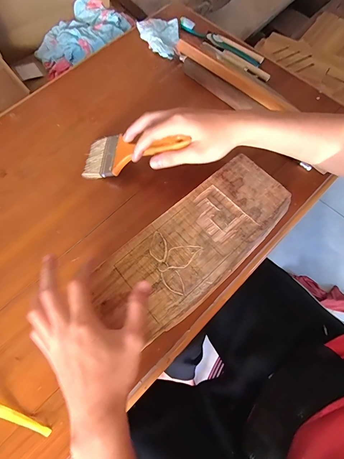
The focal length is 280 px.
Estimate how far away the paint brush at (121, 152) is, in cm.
41.8
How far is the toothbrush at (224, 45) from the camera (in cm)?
54.6
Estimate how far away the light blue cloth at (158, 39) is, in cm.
55.0
